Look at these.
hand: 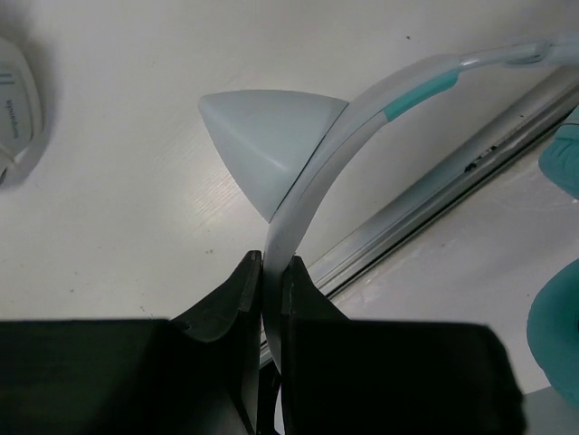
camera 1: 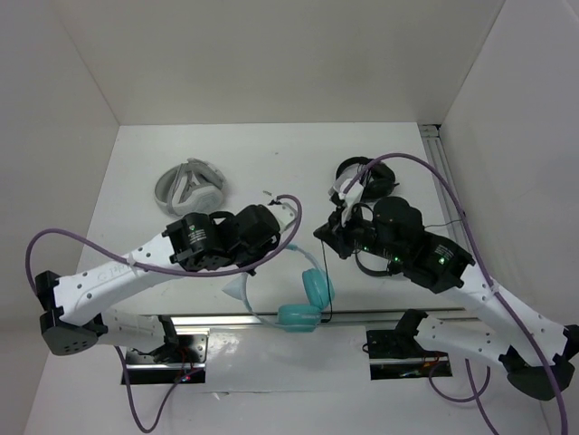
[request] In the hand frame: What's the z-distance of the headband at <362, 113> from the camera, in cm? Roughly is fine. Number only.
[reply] 11
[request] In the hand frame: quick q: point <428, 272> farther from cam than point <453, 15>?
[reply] yes
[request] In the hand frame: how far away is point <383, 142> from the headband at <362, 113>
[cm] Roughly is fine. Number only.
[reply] 24
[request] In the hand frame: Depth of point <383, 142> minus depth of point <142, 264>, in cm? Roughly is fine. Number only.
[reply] -7
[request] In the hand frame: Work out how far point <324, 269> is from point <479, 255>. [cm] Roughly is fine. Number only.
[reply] 16
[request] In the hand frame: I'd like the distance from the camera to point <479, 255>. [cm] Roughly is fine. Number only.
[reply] 35
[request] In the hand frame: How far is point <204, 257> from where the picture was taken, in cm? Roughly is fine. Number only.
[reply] 40
